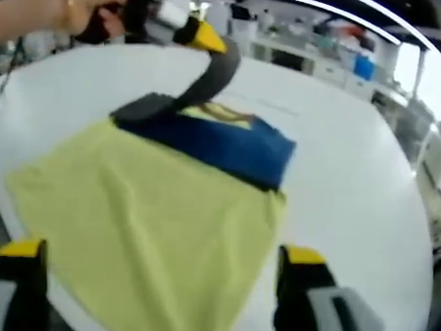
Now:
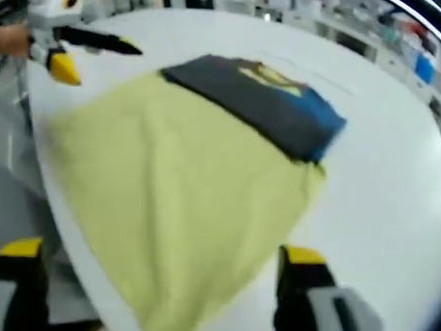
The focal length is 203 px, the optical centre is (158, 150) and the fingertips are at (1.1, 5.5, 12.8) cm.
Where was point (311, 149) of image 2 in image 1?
[269, 178]
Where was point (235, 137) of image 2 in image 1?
[194, 178]
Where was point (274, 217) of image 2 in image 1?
[247, 249]
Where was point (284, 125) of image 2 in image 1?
[239, 159]
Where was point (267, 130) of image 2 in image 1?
[223, 166]
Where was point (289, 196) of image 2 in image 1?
[256, 227]
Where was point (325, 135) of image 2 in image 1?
[280, 161]
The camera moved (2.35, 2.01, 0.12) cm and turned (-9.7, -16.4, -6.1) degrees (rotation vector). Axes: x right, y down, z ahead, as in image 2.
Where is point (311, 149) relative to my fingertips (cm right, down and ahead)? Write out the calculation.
In image 1: (269, 178)
Lens distortion: too large to triangulate
Estimated depth ≈ 19.7 cm
Right of the camera ≈ 18.7 cm
Down from the camera ≈ -0.2 cm
Offset = (right, down, depth) - fingertips = (18.7, -0.2, 19.7) - (1.1, 5.5, 12.8) = (17.6, -5.7, 6.9) cm
Between the fingers? no
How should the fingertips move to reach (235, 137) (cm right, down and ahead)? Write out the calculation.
In image 1: (194, 178)
Lens distortion: too large to triangulate
Estimated depth ≈ 24.1 cm
Right of the camera ≈ 9.6 cm
Down from the camera ≈ -1.7 cm
Offset = (right, down, depth) - fingertips = (9.6, -1.7, 24.1) - (1.1, 5.5, 12.8) = (8.5, -7.2, 11.3) cm
Between the fingers? no
